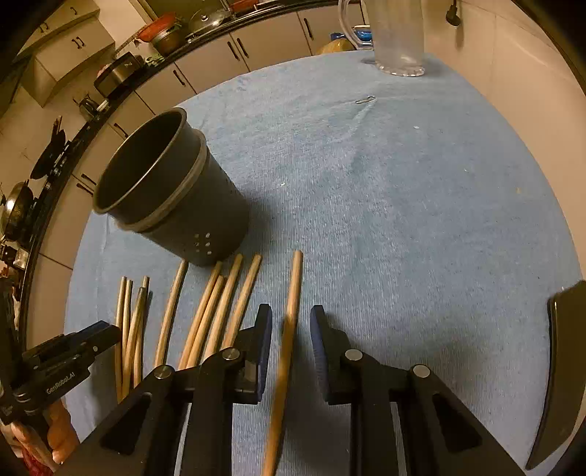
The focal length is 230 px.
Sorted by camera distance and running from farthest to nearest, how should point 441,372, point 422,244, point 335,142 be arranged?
point 335,142
point 422,244
point 441,372

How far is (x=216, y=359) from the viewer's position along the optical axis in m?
0.08

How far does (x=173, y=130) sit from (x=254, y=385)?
0.503 feet

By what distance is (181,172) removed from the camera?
103 millimetres

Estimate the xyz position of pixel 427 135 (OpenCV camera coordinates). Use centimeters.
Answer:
(13.3, -11.3, 16.4)

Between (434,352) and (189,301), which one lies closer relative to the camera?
(434,352)

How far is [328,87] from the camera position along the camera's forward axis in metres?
0.23

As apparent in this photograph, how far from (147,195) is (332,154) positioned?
15.3 cm

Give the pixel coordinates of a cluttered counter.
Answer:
(110, 73)

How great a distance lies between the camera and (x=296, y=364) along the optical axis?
129 millimetres

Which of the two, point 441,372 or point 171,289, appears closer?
point 441,372

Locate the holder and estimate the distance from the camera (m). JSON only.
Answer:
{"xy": [172, 190], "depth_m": 0.104}

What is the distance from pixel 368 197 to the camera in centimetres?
15.9

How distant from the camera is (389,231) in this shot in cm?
14.4

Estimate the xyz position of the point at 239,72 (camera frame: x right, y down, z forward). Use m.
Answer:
(-0.286, -1.040, 0.968)

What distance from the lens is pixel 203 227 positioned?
5.40 inches

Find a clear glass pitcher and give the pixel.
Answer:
(396, 37)

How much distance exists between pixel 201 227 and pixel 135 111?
1.49 metres

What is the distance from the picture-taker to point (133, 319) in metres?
0.17

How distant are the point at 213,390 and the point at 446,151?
23.8 cm
